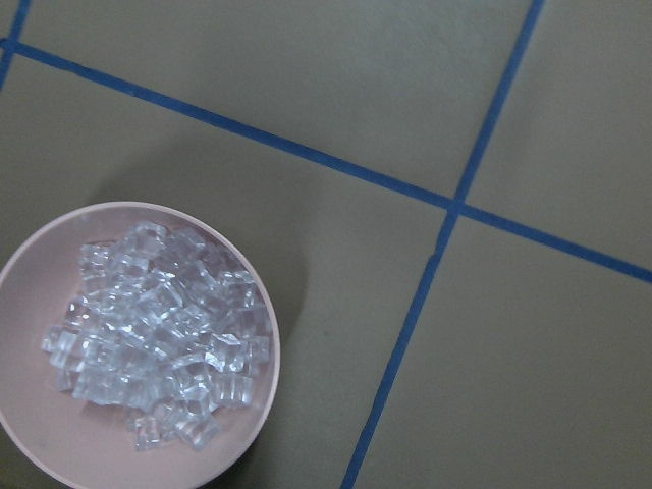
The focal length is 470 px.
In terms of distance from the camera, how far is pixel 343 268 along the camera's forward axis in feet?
1.311

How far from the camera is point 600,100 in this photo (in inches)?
15.20

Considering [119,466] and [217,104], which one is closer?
[119,466]

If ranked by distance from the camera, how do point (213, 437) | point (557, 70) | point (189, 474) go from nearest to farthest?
point (189, 474), point (213, 437), point (557, 70)

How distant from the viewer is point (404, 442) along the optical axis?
405 mm

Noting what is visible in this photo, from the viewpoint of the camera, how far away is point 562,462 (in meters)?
0.401

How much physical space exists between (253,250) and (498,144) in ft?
0.733

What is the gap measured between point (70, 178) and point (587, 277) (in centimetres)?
44.6

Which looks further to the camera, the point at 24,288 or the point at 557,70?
the point at 557,70

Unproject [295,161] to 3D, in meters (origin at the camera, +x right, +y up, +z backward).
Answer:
(-0.026, 0.069, -0.397)

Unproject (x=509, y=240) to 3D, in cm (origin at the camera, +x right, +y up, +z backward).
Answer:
(15.3, 0.2, -39.4)

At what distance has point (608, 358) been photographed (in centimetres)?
39.6

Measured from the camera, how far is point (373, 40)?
391mm

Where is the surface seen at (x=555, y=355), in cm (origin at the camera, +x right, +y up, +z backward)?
(19.3, -9.5, -39.7)

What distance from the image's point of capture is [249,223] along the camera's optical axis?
1.315ft

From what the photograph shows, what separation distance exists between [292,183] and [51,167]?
209 millimetres

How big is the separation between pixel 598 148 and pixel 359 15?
22.6cm

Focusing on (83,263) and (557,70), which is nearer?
(83,263)

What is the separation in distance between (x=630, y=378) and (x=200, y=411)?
0.353m

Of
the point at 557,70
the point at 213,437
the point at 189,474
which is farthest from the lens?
the point at 557,70

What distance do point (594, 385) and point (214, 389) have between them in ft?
1.028

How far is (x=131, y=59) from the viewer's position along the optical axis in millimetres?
398

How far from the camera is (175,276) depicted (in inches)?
13.85
